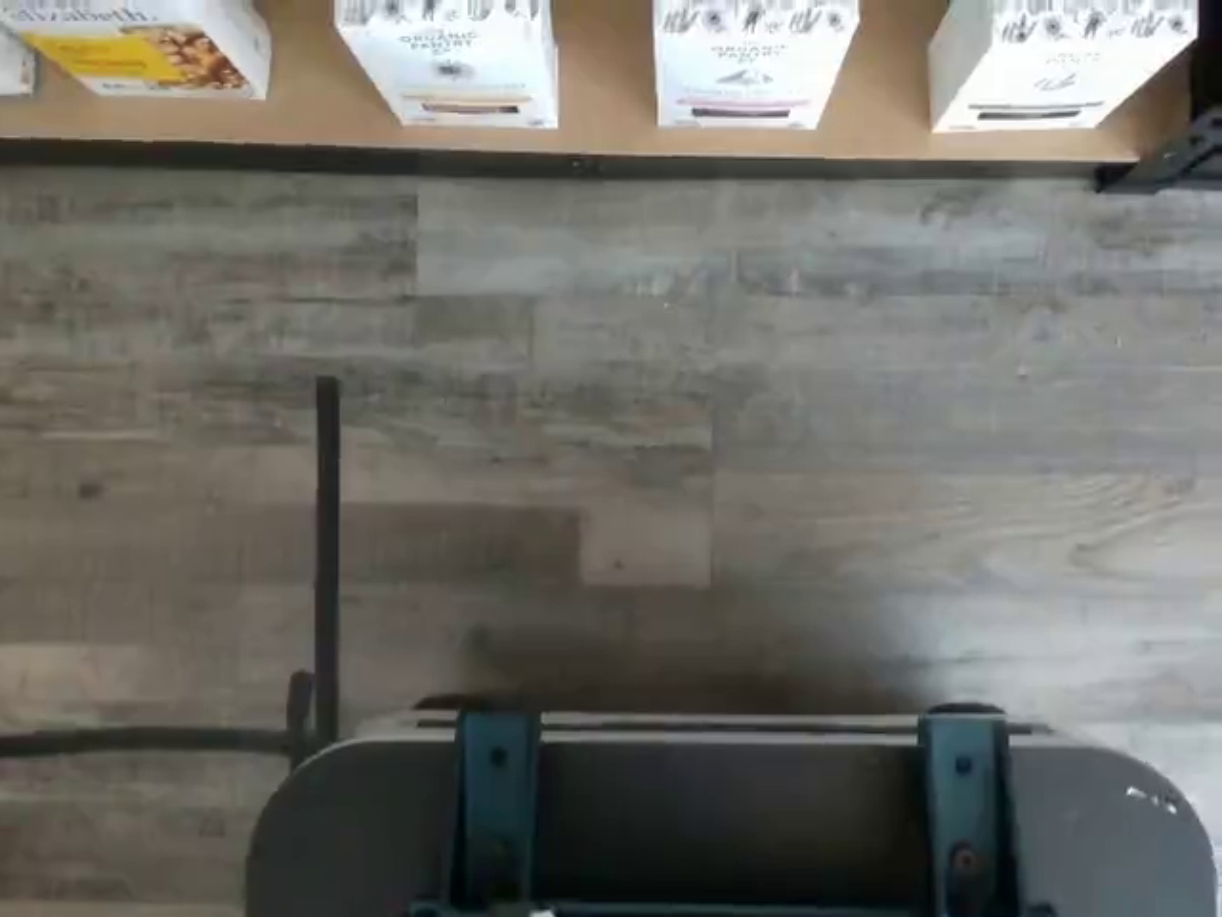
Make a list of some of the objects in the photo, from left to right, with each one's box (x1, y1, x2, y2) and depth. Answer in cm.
- white tea box: [336, 0, 559, 128]; 75.1 cm
- white tea box: [653, 0, 859, 130]; 74.0 cm
- white tea box: [928, 0, 1197, 132]; 72.2 cm

